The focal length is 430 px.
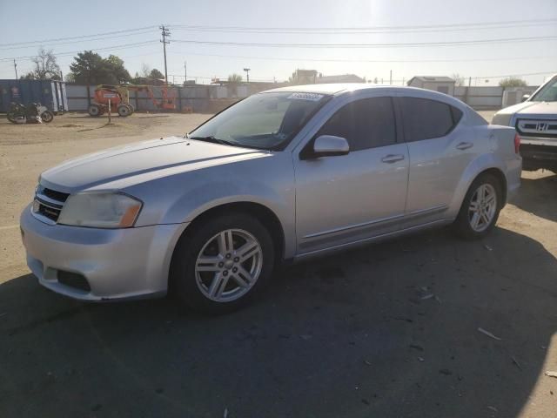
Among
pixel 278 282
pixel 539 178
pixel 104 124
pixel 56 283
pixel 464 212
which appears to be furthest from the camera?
pixel 104 124

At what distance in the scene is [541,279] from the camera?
3900 mm

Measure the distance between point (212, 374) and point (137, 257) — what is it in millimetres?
865

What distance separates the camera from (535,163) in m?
7.16

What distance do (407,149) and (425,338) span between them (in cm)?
179

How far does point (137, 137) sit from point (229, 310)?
49.4 feet

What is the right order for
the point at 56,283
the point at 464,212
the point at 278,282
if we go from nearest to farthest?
1. the point at 56,283
2. the point at 278,282
3. the point at 464,212

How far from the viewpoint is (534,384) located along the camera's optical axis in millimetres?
2521

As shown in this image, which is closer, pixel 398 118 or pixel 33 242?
pixel 33 242

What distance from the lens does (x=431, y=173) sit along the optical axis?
13.7 feet

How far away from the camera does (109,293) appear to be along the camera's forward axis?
2.75 m

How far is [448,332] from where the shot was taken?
3039 millimetres

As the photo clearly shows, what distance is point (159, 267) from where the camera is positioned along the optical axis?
2842mm

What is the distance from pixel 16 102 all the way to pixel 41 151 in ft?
81.0

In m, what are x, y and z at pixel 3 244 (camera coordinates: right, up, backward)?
(-2.90, -0.37, -4.56)

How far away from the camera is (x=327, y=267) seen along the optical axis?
4105mm

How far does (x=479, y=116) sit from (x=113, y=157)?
12.5ft

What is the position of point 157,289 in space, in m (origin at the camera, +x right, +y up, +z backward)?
(-0.80, -0.54, -2.89)

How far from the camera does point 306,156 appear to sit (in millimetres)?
3396

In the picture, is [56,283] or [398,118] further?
[398,118]

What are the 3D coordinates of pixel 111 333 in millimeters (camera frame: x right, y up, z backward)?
(-1140, -854, -2961)

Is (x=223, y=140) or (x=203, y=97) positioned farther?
(x=203, y=97)

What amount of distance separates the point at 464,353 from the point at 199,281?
182 cm
